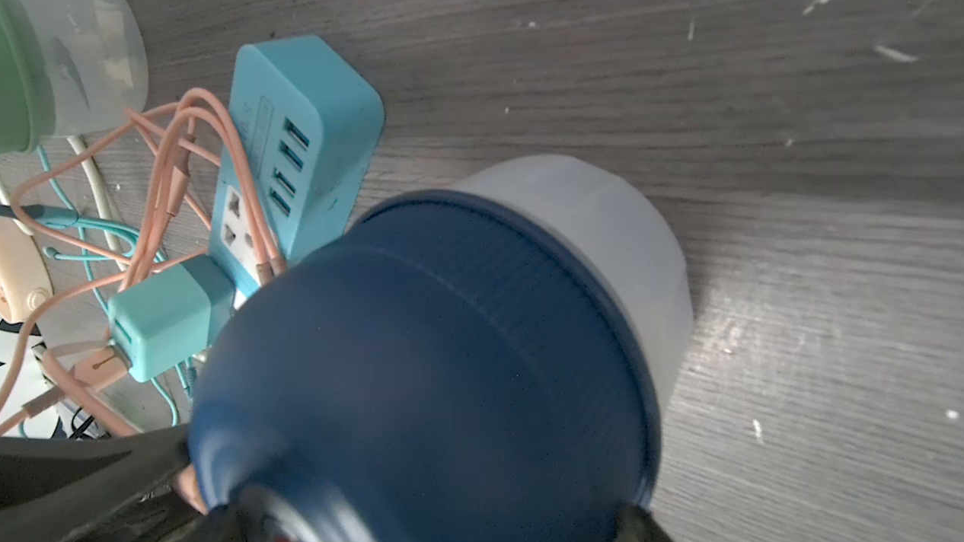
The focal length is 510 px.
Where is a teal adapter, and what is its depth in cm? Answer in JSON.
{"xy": [167, 317], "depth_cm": 21.9}
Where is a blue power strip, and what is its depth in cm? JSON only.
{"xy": [304, 107], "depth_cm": 17.7}
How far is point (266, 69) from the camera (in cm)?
18.2
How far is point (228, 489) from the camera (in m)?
0.10
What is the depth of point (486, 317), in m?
0.09
